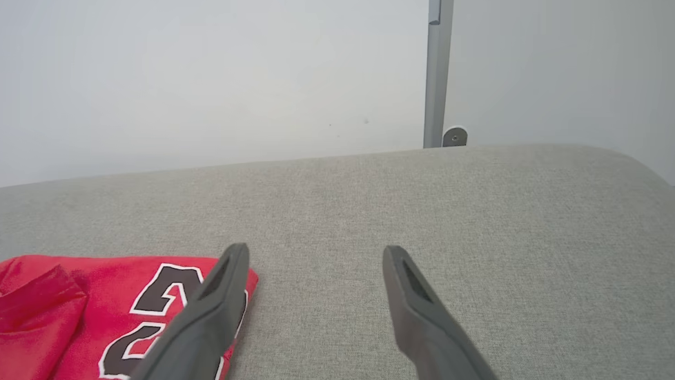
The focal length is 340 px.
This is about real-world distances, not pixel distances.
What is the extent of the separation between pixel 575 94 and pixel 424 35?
1.095 feet

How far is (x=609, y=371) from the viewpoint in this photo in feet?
0.679

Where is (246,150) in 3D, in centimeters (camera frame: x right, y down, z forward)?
(-18.4, -7.8, 66.9)

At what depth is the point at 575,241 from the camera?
0.950 feet

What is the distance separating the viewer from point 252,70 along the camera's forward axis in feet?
1.898

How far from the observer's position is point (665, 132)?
0.694 m

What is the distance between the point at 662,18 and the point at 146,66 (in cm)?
87.7

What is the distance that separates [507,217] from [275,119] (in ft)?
1.446

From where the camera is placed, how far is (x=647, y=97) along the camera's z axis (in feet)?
2.149

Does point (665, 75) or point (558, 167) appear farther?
point (665, 75)

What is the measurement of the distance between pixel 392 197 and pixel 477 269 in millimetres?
112

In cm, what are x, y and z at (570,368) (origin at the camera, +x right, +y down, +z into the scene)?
(14.0, 10.8, 21.0)

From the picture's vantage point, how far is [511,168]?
0.384m

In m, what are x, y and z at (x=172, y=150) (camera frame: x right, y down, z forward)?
(-0.339, -0.081, 0.674)

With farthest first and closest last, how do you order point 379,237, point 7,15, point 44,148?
1. point 44,148
2. point 7,15
3. point 379,237

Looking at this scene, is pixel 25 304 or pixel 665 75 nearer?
pixel 25 304

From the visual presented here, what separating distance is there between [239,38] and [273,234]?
0.383 metres

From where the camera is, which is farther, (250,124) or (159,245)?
(250,124)

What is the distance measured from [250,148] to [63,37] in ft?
1.236

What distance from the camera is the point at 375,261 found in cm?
28.4

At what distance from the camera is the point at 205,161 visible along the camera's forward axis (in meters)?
0.684

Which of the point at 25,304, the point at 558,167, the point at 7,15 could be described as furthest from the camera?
the point at 7,15

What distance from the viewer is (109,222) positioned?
1.218 ft
